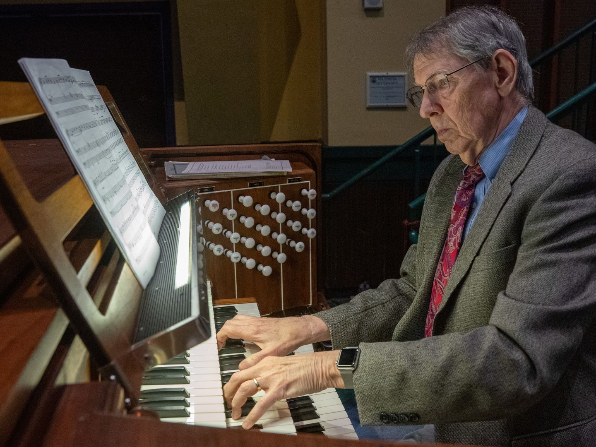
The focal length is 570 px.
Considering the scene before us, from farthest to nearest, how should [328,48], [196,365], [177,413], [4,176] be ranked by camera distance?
1. [328,48]
2. [196,365]
3. [177,413]
4. [4,176]

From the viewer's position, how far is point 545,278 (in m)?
1.09

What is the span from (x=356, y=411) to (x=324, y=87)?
2740mm

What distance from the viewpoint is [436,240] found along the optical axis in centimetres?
152

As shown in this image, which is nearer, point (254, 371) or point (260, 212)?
point (254, 371)

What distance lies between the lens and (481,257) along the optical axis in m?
1.26

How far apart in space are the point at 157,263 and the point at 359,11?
10.3 feet

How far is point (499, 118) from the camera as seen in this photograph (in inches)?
54.8

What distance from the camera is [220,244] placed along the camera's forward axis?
2.22m

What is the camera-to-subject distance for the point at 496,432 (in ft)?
4.07

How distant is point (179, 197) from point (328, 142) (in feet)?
7.84

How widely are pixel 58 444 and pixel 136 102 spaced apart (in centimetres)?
406

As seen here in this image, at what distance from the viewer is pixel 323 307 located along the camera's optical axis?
246 cm

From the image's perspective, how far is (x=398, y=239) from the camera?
4.14 metres

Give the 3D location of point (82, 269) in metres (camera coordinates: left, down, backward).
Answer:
(0.35, 0.07, -0.91)

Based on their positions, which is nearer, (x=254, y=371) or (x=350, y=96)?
(x=254, y=371)

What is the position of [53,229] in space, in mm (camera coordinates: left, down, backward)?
(303, 7, -692)

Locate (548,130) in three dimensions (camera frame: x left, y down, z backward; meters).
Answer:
(-0.57, -0.21, -1.30)

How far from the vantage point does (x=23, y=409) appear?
59cm

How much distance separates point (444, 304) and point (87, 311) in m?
0.88

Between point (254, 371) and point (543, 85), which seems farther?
point (543, 85)

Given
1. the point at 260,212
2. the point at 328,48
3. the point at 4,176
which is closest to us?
the point at 4,176

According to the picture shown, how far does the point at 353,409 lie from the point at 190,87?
3.12 m
